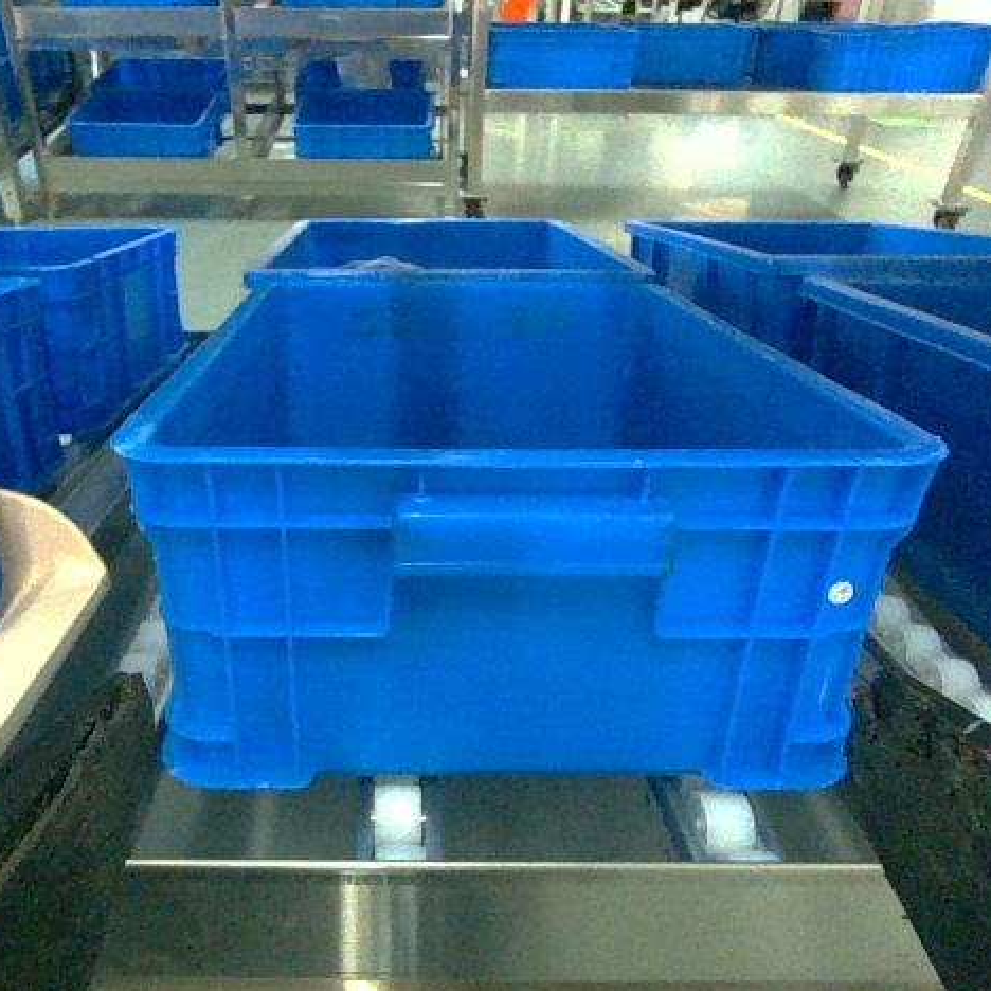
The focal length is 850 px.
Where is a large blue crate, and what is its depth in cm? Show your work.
Location: (473, 524)
Opposite edges: (146, 531), (902, 534)
Size in the image = √((902 − 146)² + (534 − 531)²) = 756 px
Physical size ≈ 29.5 cm
Distance from the camera = focal length × physical size ÷ size in the image = 850 × 29.5 ÷ 756 = 33.2 cm
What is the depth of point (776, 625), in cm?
34.7
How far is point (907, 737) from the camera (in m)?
0.088
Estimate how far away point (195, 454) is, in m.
0.313
